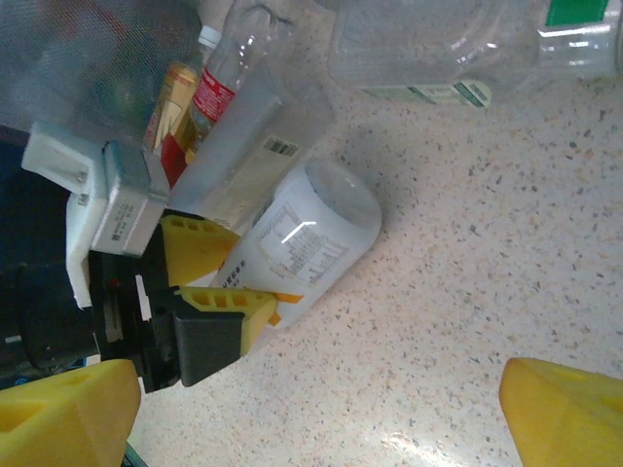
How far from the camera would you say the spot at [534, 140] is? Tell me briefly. The distance from the camera to the spot at [534, 140] is 0.185 meters.
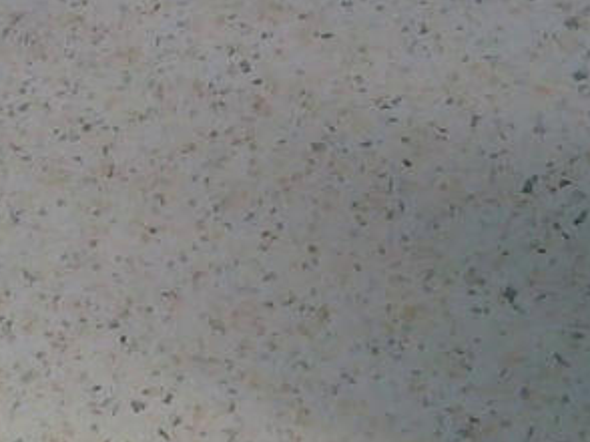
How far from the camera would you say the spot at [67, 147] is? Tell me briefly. The distance from the camera to the spot at [67, 147] is 0.266 meters.
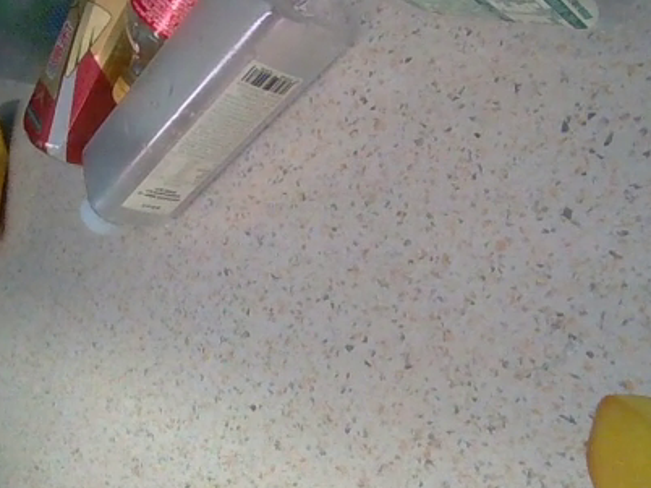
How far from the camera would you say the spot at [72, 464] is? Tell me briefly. The distance from the camera to the spot at [72, 464] is 0.447 meters.
